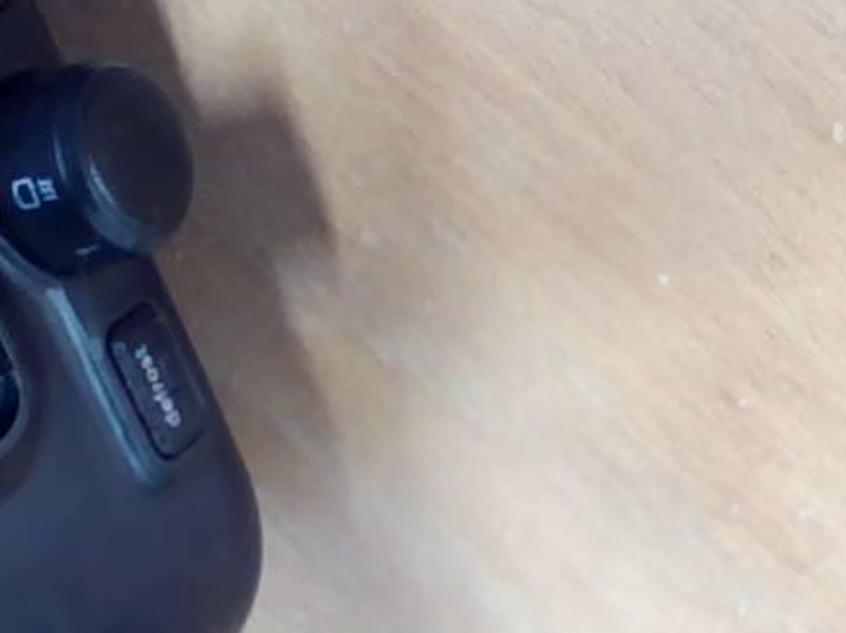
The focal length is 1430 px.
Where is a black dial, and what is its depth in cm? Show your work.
Pixel: (83, 126)
Edges: (70, 273), (99, 64)
Span in the image = √((99 - 70)² + (273 - 64)²) = 211 px
True span ≈ 4.4 cm
Distance = focal length · true span / span in the image = 1430 · 4.4 / 211 = 29.8 cm
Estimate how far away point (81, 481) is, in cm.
31.5
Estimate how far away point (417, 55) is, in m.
0.34
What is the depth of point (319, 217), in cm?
36.8
